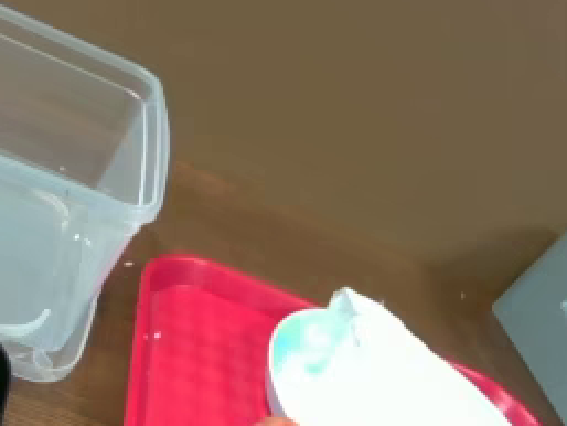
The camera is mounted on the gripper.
Operator: Identify whichever of the spot at pixel (x=36, y=292) and the spot at pixel (x=221, y=91) lies farther from the camera. Return JSON.
Robot: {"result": "spot at pixel (x=221, y=91)"}
Operator: Judge whether the spot at pixel (x=298, y=122) lies more than 300 mm away from the camera. Return JSON.
Robot: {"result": true}
Operator: Is the spot at pixel (x=422, y=363) in excess of 600 mm from the lens? Return JSON.
Robot: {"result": false}
Operator: Please verify whether the lens is less than 1000 mm from the spot at pixel (x=398, y=193). Return JSON.
Robot: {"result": true}
Operator: Can you tell how far the spot at pixel (x=565, y=80) is from the camera, in mm? Return JSON.
Robot: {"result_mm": 636}
Operator: At what distance from the camera does the spot at pixel (x=239, y=418) appear, in mm? Return JSON.
Robot: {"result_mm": 382}
